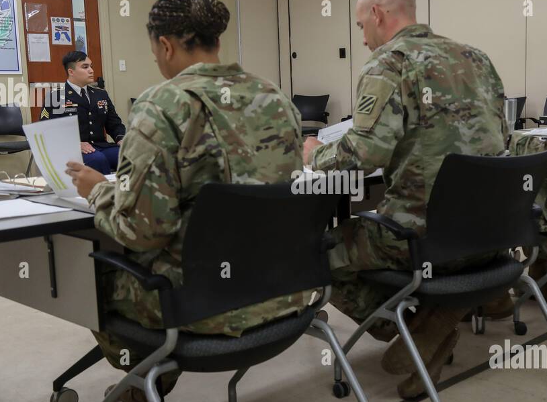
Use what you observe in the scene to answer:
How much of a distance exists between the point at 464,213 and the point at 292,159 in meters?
0.55

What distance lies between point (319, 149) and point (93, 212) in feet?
2.54

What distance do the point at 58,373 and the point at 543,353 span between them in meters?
1.77

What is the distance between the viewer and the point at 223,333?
5.71 feet

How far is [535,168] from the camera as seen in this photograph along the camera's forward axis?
6.81 ft

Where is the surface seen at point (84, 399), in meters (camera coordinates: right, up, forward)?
(-0.62, -0.65, 2.49)

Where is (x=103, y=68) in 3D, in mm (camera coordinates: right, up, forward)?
(-1758, 1370, 7897)

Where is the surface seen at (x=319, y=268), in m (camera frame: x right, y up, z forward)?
(0.12, -0.17, 1.88)

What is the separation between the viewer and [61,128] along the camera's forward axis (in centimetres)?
190

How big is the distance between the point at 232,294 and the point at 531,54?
6150 mm

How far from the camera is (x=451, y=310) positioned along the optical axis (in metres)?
2.36

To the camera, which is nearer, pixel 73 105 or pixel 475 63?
pixel 475 63

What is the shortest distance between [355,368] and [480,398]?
492 mm

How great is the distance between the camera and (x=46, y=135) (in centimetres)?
188

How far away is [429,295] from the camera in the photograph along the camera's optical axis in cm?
213

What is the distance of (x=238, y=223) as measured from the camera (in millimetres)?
1633

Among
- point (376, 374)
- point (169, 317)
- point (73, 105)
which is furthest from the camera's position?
point (73, 105)

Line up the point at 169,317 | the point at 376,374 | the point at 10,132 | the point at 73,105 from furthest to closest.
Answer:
the point at 10,132 > the point at 73,105 > the point at 376,374 > the point at 169,317

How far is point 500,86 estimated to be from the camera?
2.34m

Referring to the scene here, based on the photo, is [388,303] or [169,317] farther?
[388,303]

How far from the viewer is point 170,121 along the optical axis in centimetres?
167

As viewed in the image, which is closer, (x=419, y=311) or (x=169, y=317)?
(x=169, y=317)

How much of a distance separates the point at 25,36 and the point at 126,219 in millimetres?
6218
